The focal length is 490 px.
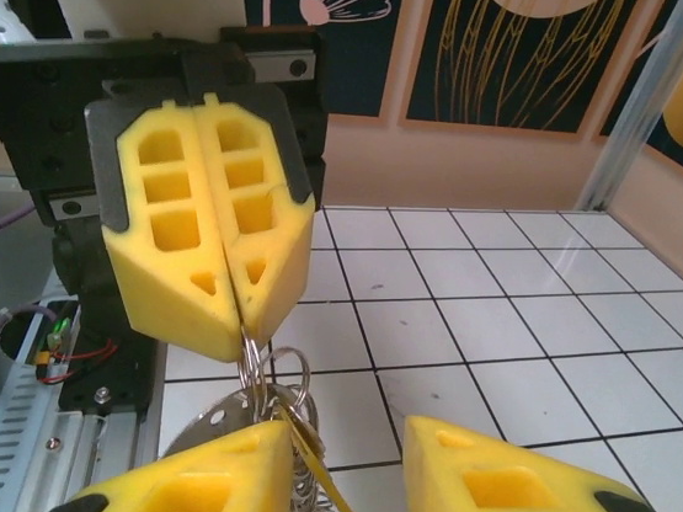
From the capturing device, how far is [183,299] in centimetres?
10.6

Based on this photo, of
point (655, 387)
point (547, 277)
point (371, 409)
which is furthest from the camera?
point (547, 277)

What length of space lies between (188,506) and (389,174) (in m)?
0.739

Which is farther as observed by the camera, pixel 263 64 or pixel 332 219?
pixel 332 219

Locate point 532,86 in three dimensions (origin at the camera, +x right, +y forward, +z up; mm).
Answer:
(294, 753, 261)

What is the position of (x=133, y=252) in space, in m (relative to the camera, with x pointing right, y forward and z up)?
(-0.046, 0.107, 0.001)

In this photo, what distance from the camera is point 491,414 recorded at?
0.457 metres

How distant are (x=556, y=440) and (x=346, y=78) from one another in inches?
20.53

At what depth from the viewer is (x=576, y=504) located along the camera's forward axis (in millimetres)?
60

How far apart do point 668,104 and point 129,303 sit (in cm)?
90.4

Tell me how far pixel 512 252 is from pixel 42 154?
2.107 ft

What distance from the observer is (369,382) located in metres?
0.466

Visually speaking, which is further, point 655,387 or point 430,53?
point 430,53

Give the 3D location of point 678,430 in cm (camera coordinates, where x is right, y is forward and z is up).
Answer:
(33.2, 47.4, -17.1)

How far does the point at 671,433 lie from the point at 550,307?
0.606 ft

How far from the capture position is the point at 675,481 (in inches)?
16.76

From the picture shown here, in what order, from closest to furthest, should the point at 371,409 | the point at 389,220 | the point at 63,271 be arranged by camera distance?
the point at 63,271, the point at 371,409, the point at 389,220

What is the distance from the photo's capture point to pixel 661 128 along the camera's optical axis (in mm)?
787

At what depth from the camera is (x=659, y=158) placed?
0.792 m

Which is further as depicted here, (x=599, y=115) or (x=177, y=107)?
(x=599, y=115)

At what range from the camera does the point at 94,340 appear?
0.436 m

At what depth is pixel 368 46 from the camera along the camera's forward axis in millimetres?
668

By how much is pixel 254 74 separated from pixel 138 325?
0.078 metres
